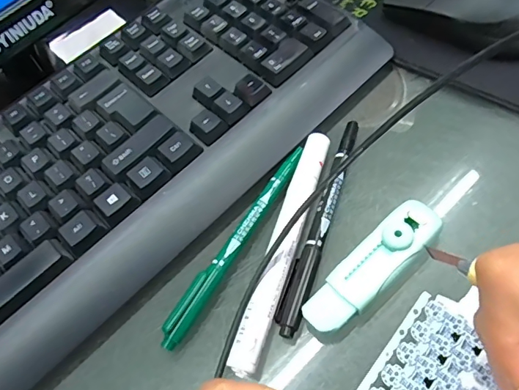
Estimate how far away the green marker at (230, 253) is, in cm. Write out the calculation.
Opposite edges: (300, 147), (162, 346)
Real size parallel to the image plane ≈ 13.8 cm
Apparent size = sqrt((300 - 162)^2 + (346 - 147)^2) = 242 px
Focal length ≈ 450 px
Depth = focal length * real size / apparent size = 450 * 13.8 / 242 = 25.7 cm
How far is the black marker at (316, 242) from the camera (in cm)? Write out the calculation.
Opposite edges: (356, 122), (282, 337)
Real size parallel to the image plane ≈ 12.8 cm
Apparent size = sqrt((356 - 282)^2 + (337 - 122)^2) = 227 px
Depth = focal length * real size / apparent size = 450 * 12.8 / 227 = 25.4 cm
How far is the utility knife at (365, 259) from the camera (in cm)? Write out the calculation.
Opposite edges: (311, 326), (432, 209)
Real size parallel to the image plane ≈ 8.6 cm
Apparent size = sqrt((432 - 311)^2 + (326 - 209)^2) = 168 px
Depth = focal length * real size / apparent size = 450 * 8.6 / 168 = 23.0 cm
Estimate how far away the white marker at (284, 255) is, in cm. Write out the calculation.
Opposite edges: (321, 132), (238, 375)
Real size parallel to the image plane ≈ 14.1 cm
Apparent size = sqrt((321 - 238)^2 + (375 - 132)^2) = 257 px
Depth = focal length * real size / apparent size = 450 * 14.1 / 257 = 24.7 cm
